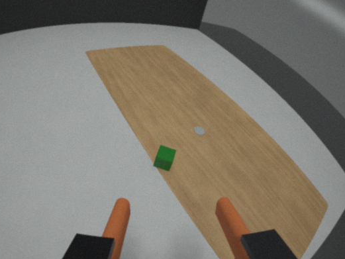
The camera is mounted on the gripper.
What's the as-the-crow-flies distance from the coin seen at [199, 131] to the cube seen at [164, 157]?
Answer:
About 117 millimeters, straight-line.
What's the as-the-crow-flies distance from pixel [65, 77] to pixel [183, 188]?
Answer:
Approximately 352 millimeters.
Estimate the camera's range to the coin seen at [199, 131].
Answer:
356 millimeters, roughly.
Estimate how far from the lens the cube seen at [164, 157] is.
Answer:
Its depth is about 264 millimeters.
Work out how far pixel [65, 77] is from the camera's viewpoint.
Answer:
Looks like 383 millimeters.
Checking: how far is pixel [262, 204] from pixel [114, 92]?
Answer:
Roughly 349 millimeters.
